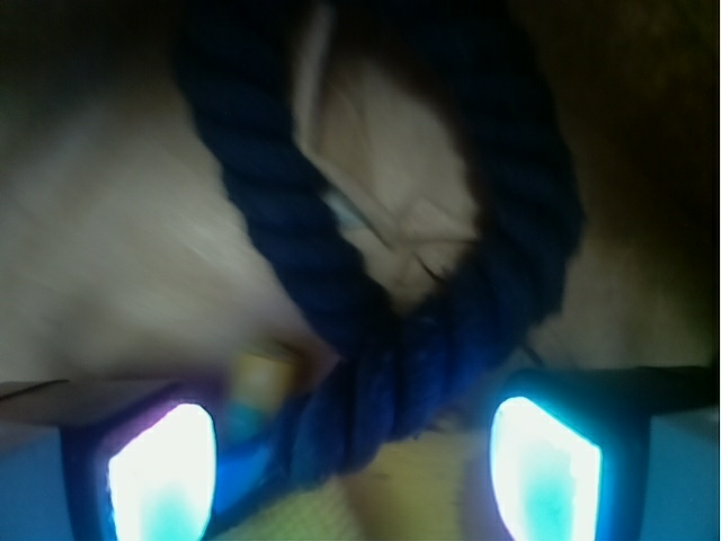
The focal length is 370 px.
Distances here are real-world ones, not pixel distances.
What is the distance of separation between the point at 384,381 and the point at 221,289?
39 mm

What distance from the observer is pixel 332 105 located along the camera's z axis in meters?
0.074

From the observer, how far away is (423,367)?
0.074 m

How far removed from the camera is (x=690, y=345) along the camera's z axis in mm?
87

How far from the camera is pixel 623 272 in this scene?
86 millimetres

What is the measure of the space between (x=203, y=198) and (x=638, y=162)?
4.03 inches

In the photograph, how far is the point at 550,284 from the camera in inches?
3.05

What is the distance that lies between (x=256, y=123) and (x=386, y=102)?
0.027 metres

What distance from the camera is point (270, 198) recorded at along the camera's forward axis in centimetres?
7.2

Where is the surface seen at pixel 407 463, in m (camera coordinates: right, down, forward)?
(0.014, 0.042, 0.081)

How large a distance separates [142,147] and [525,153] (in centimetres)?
7.8

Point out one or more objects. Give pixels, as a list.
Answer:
- blue rope (338, 271)

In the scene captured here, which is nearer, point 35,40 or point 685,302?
point 35,40

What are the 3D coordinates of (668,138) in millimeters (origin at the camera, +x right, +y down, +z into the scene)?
(81, -34, 84)

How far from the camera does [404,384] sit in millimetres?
74

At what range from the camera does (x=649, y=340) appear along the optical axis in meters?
0.087
